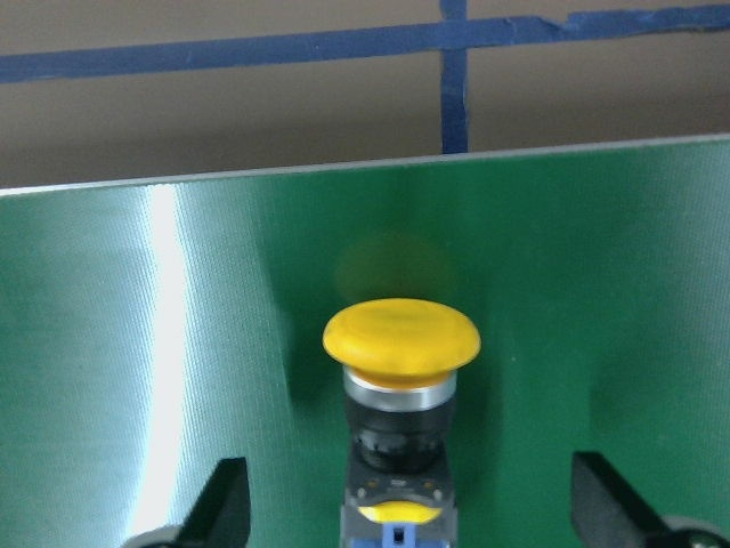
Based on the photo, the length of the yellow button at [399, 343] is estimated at 4.2 cm.
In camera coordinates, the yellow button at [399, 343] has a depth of 13.4 cm.
